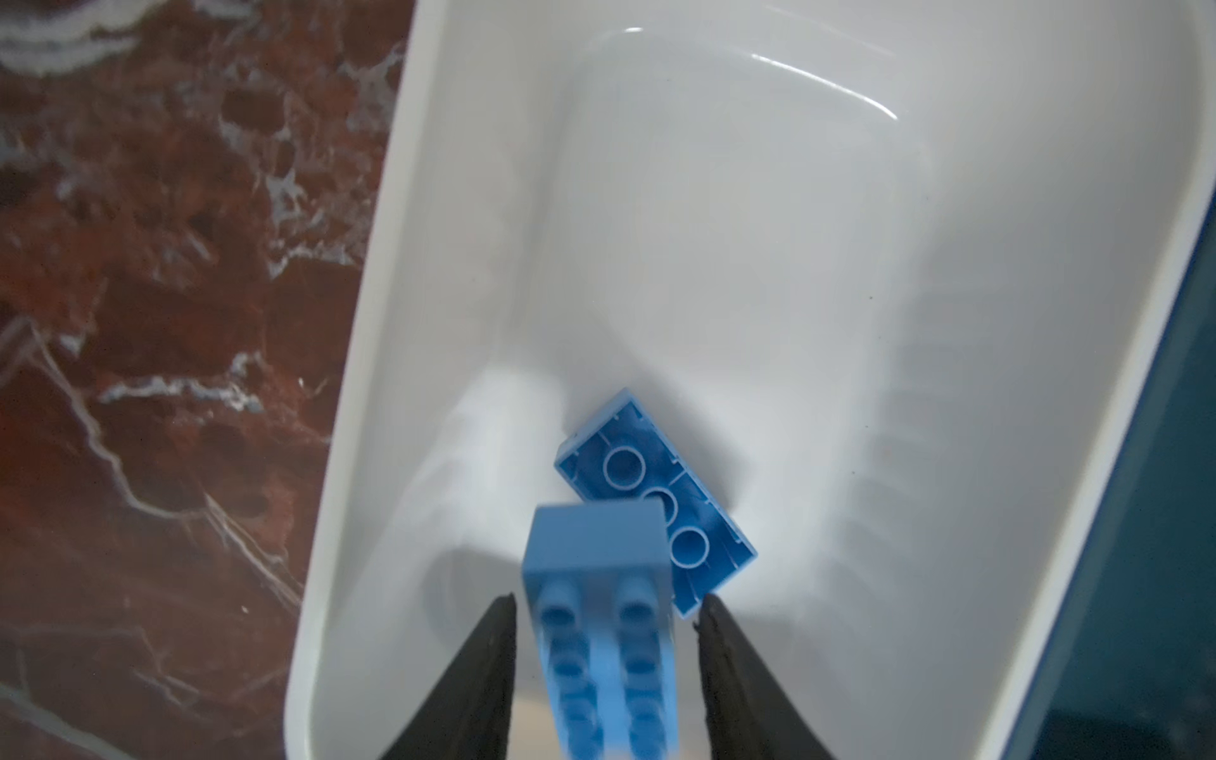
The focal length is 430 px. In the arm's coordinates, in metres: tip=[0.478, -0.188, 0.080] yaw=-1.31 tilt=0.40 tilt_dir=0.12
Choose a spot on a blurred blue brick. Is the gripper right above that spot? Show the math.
Blurred blue brick: at (592, 546)
Going straight down, the gripper lands at: (604, 618)
Gap right in the picture ~ -0.003 m
Gap up in the picture ~ 0.017 m
Picture right, in the arm's axes = (cos(yaw), sin(yaw)) = (cos(-1.31), sin(-1.31)) = (0.258, -0.966)
Picture up, in the arm's axes = (-sin(yaw), cos(yaw)) = (0.966, 0.258)
Move = gap right * picture right + gap up * picture up = -0.003 * (0.258, -0.966) + 0.017 * (0.966, 0.258) = (0.016, 0.007) m
Target = tip + move = (0.478, -0.188) + (0.016, 0.007) = (0.494, -0.181) m
Length of the move = sqrt(0.016**2 + 0.007**2) = 0.017 m
Lined up (within 0.02 m)? 0.017 < 0.02, so yes
